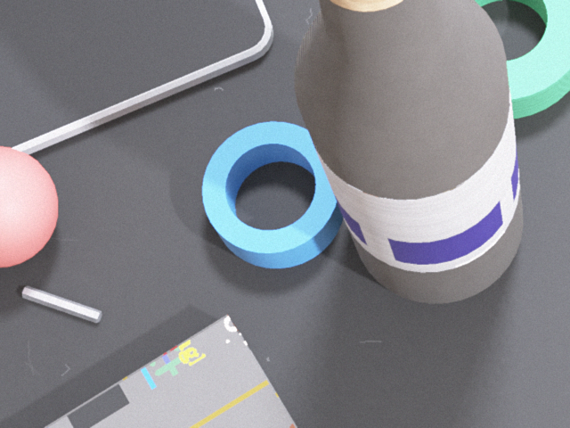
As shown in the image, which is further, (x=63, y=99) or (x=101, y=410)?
(x=63, y=99)

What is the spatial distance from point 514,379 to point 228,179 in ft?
0.397

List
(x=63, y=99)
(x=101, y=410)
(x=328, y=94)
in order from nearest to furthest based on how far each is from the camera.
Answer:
(x=328, y=94)
(x=101, y=410)
(x=63, y=99)

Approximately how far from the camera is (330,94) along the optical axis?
491mm

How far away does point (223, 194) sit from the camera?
0.639 meters

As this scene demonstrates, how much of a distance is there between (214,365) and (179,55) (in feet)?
0.398

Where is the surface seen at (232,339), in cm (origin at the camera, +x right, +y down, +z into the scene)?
(-1.8, 4.2, 62.0)

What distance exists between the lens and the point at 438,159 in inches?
19.76

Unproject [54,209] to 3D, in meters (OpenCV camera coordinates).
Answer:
(-0.081, -0.002, 0.644)

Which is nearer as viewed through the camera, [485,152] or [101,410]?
[485,152]

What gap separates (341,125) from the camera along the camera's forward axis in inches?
19.56

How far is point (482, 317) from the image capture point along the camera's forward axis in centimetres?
63.1

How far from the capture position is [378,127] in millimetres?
490

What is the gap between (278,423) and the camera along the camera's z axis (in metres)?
0.609

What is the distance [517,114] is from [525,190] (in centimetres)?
2.7

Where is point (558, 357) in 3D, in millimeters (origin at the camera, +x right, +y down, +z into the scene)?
(93, 49, 622)

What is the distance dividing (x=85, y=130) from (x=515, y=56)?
0.159 meters

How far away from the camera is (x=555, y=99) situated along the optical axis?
64.8 centimetres

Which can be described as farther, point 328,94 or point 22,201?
point 22,201

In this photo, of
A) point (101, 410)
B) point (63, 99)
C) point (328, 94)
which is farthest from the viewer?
point (63, 99)

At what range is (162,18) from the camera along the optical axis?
2.216 feet

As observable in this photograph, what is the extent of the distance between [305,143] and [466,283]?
0.076 meters

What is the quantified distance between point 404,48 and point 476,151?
5.9 cm
